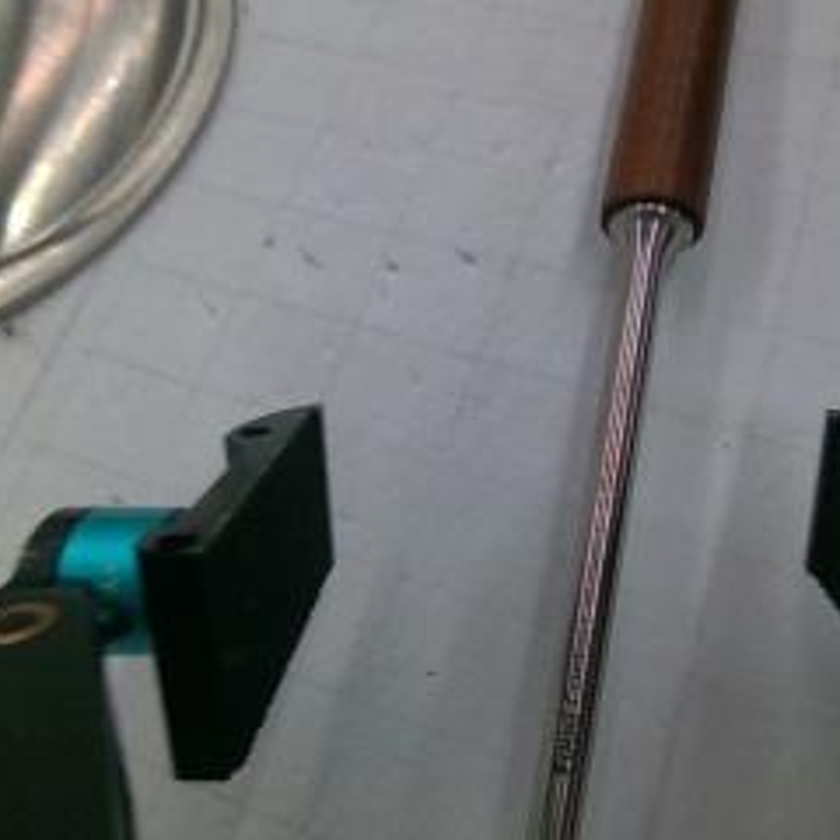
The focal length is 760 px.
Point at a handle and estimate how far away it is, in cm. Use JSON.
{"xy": [680, 110], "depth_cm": 12.7}
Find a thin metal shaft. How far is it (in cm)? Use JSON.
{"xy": [649, 229], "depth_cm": 12.3}
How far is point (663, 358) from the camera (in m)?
0.13
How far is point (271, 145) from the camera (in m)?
0.16
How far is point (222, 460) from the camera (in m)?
0.13
